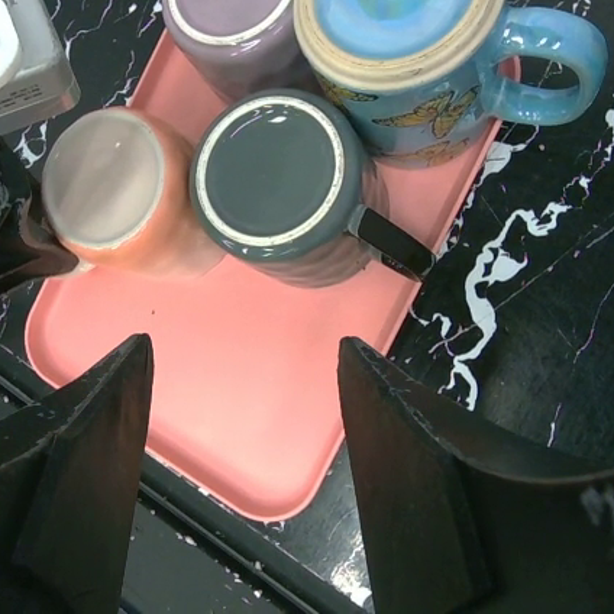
The left-right offset of the mug seen at (407, 28) with respect to the end effector is 6.2 cm to the right.
The along-axis distance from the fingertips to the pink tray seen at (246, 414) works out to 7.2 cm.
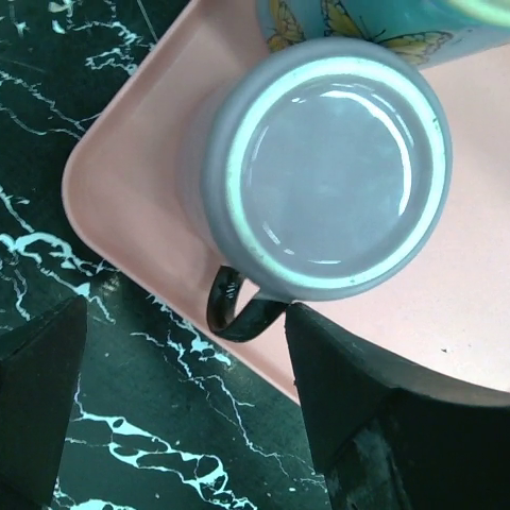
The left-right offset of the pink tray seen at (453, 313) with respect to the end effector is 15.3 cm to the right.
The along-axis distance from the fingertips to the mug seen at (316, 165) works out to 2.1 cm.
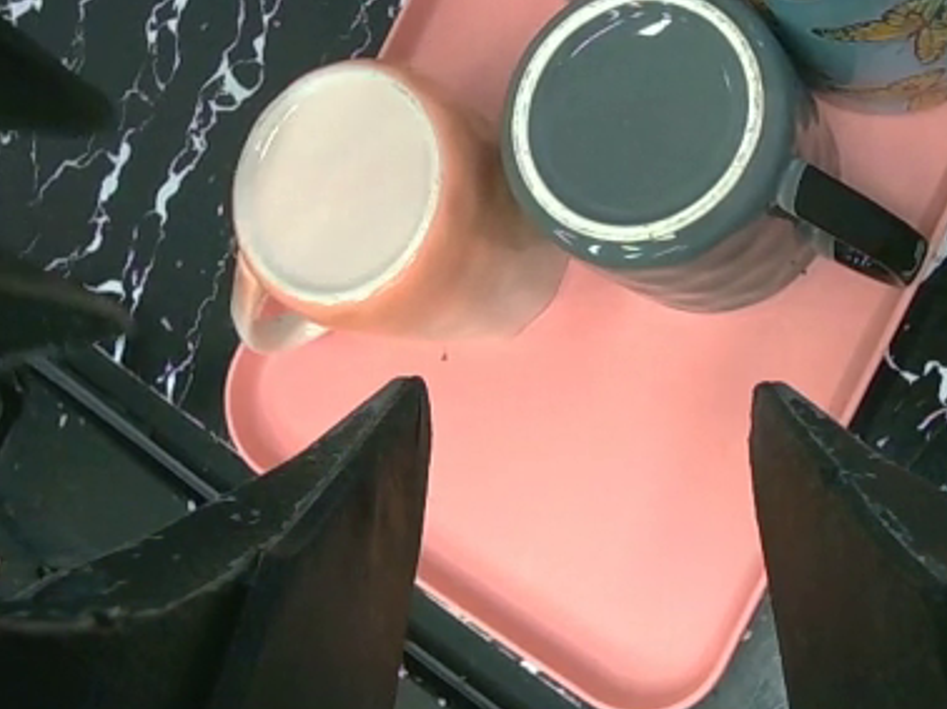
The along-axis distance from the fingertips to the pink tray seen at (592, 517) works out to 7.3 cm.
